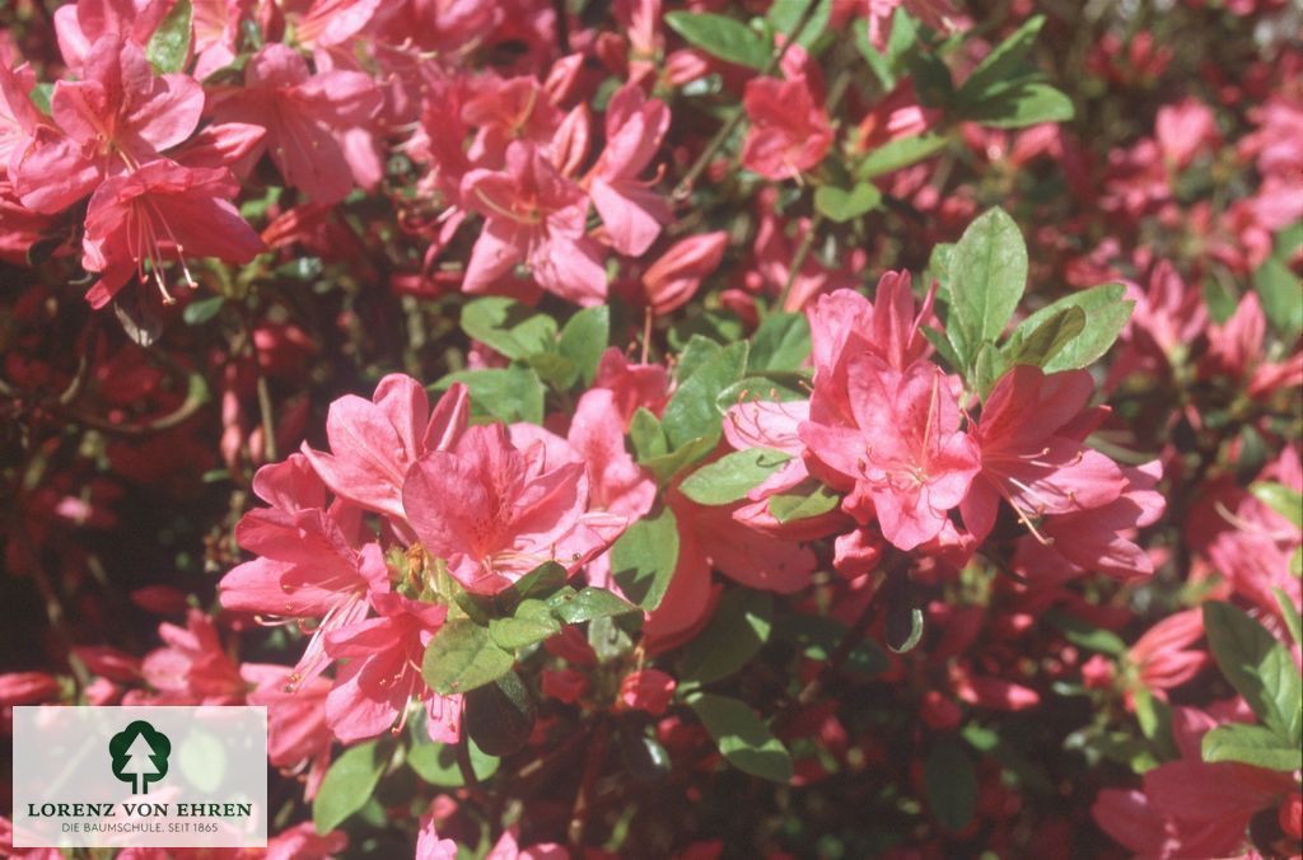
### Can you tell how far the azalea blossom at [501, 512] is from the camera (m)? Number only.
0.400

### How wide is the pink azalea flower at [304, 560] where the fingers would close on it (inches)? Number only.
1.8

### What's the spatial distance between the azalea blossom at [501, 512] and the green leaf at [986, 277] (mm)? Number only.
124

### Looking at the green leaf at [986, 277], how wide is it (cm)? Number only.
1.8

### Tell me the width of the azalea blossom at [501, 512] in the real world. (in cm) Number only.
4.8

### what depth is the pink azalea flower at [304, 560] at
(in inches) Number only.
15.9

